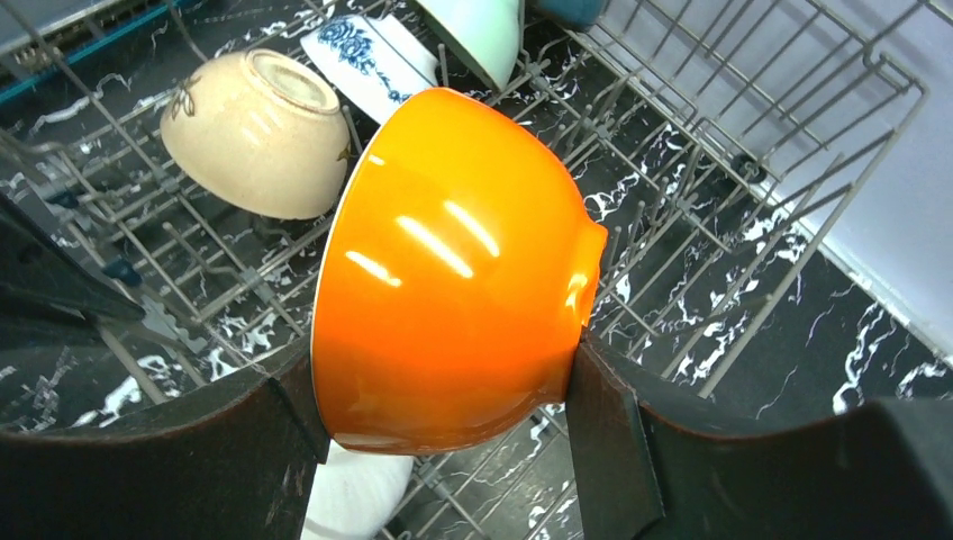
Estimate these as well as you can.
How wide must the gripper open to fit around the orange bowl (cm)? No need to be exact. Reply in plain English.
Looks like 7 cm.
How long is the orange bowl at its longest point (cm)? No need to be exact. Reply in plain English.
Maybe 10 cm.
depth of the orange bowl
Use cm. No need to be exact. Reply in plain English.
Approximately 11 cm.
